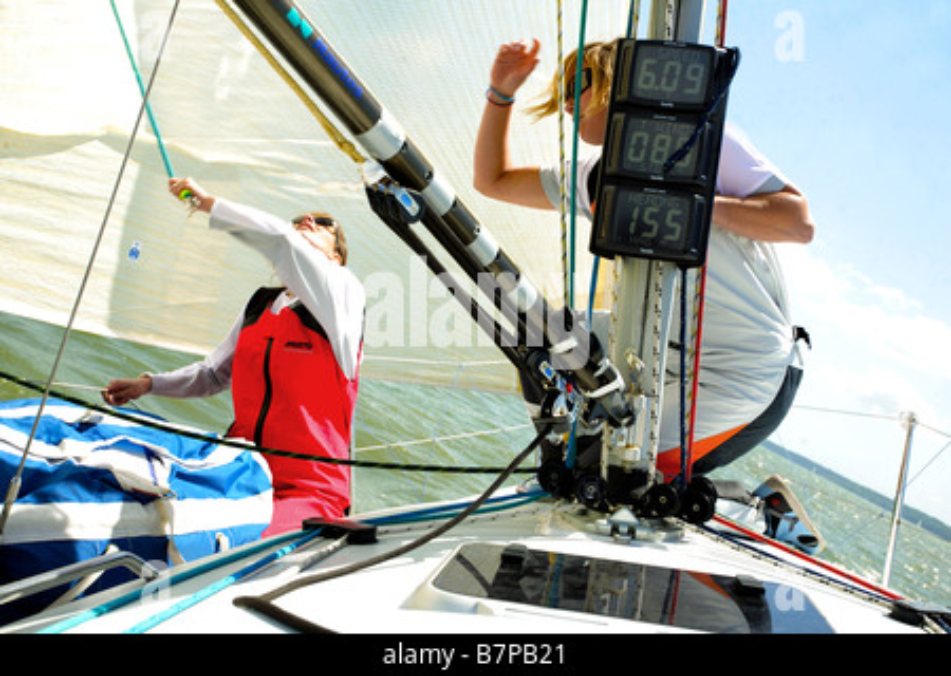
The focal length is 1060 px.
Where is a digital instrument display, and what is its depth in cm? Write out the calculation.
Pixel: (662, 151)
Edges: (645, 256), (679, 43)
Size in the image = √((679 − 645)² + (256 − 43)²) = 216 px
True size ≈ 43.5 cm
Depth = focal length × true size / size in the image = 1060 × 43.5 / 216 = 213.5 cm
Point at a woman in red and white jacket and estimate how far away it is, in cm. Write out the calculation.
Pixel: (282, 355)
Edges: (269, 216), (299, 524)
Size in the image = √((299 − 269)² + (524 − 216)²) = 309 px
True size ≈ 72.4 cm
Depth = focal length × true size / size in the image = 1060 × 72.4 / 309 = 248.4 cm
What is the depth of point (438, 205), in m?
1.934
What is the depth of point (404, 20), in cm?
359.7
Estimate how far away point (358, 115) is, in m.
1.765
